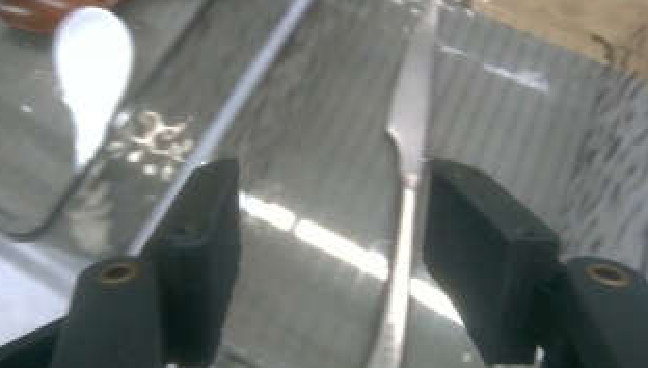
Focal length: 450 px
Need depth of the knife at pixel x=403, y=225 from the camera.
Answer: roughly 23.8 centimeters
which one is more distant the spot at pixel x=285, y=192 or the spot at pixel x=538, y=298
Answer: the spot at pixel x=285, y=192
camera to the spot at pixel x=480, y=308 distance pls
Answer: roughly 8.0 centimeters
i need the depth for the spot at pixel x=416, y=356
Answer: roughly 22.0 centimeters
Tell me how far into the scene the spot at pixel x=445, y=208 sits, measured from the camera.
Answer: roughly 9.2 centimeters
